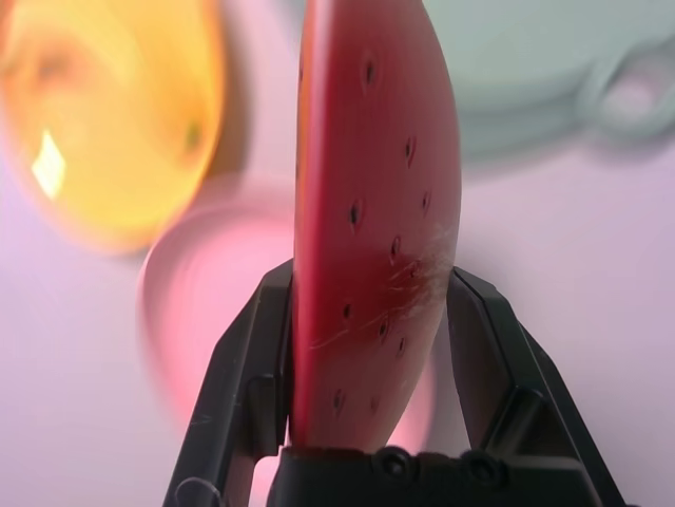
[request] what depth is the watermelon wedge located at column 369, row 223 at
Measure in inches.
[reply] Roughly 3.3 in from the viewpoint.
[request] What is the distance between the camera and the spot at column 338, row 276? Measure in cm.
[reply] Roughly 8.0 cm from the viewpoint.
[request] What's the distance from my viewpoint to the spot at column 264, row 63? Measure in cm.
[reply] The depth is 21.8 cm.
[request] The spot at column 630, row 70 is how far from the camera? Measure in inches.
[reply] About 6.0 in from the camera.
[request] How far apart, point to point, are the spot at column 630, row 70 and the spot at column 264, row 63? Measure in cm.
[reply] It's about 16.4 cm.
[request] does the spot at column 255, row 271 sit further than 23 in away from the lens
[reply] No.
